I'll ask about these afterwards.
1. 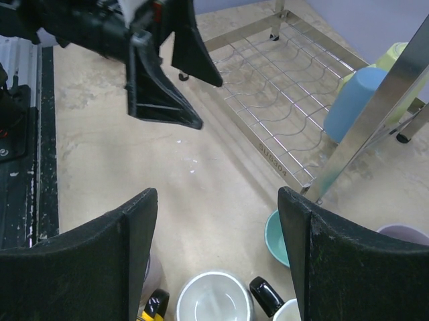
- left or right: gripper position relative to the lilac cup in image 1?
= left
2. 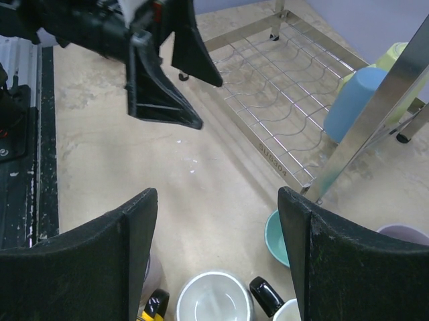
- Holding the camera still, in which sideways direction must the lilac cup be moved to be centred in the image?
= left
